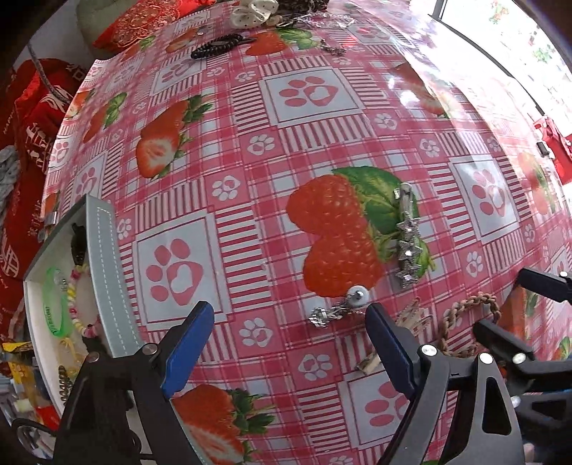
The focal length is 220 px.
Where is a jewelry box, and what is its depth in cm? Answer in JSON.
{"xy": [104, 272], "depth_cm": 11.5}
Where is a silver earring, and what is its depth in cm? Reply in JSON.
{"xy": [340, 308], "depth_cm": 12.0}
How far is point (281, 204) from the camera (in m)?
0.136
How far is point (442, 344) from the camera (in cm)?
10.6
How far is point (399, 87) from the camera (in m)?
0.150
